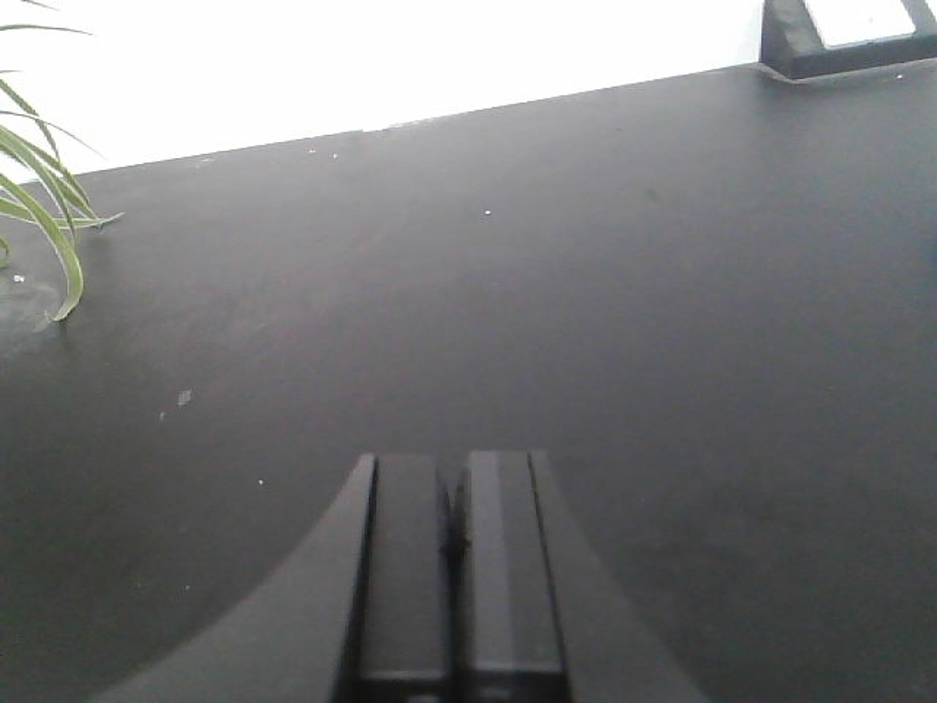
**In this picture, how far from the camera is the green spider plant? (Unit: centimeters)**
Approx. 68.7 cm

